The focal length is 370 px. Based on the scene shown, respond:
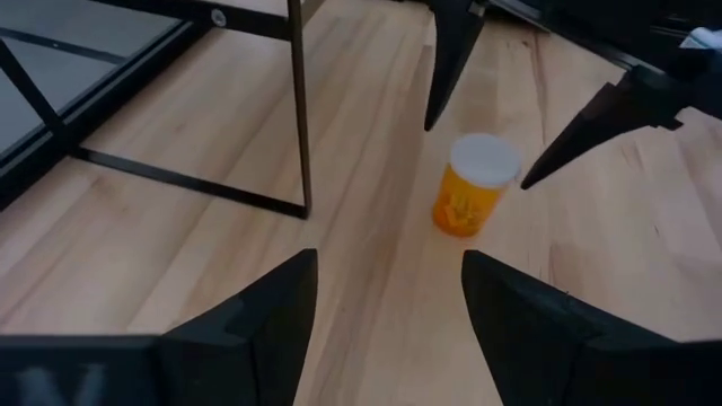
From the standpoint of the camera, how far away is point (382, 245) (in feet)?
0.859

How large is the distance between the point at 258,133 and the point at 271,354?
28.3 cm

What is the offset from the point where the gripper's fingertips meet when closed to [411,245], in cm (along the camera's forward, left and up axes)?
(15.4, -2.4, -0.9)

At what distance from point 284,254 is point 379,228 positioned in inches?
2.79

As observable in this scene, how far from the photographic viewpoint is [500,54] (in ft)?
1.463

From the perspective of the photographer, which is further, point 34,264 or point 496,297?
point 34,264

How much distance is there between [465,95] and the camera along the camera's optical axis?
38.5cm

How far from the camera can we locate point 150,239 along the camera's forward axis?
248mm

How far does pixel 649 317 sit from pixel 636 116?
0.151 metres

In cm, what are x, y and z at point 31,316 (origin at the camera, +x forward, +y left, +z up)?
(21.0, 19.3, -6.4)

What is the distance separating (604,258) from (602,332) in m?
0.253

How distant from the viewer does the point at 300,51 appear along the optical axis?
174 millimetres

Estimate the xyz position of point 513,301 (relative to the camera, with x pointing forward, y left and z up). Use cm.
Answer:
(7.8, -3.2, -2.0)

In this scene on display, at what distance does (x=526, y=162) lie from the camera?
329 millimetres

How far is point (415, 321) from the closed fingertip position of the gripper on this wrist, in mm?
132

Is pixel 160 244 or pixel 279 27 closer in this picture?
pixel 279 27

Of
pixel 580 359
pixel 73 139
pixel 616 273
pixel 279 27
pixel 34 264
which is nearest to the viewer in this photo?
pixel 580 359

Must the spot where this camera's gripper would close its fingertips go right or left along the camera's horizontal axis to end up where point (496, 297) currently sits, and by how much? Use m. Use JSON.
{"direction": "right", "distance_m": 0.021}

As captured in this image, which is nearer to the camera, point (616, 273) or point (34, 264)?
point (34, 264)

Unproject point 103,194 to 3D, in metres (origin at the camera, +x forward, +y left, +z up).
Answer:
(0.268, 0.193, 0.009)

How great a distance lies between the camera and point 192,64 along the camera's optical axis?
1.245ft

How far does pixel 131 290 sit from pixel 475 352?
0.706ft

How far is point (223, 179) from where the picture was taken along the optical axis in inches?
11.29

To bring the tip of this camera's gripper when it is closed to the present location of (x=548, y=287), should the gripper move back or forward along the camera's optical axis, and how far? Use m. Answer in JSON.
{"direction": "back", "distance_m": 0.029}

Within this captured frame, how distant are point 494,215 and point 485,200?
58mm

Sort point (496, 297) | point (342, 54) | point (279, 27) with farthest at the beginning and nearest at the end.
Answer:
1. point (342, 54)
2. point (279, 27)
3. point (496, 297)

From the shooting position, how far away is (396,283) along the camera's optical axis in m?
0.244
